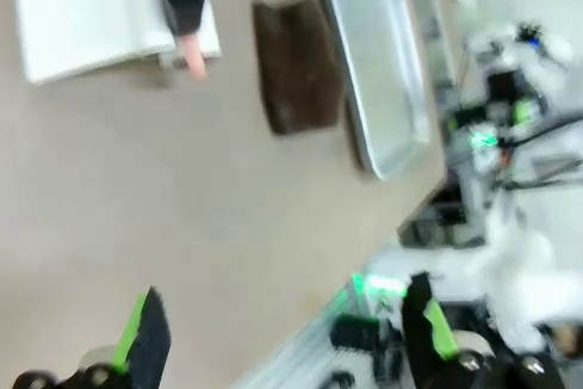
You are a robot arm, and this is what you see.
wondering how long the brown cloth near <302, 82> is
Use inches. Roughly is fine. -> approx. 6 in
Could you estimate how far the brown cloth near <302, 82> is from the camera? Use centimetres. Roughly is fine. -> approx. 51 cm
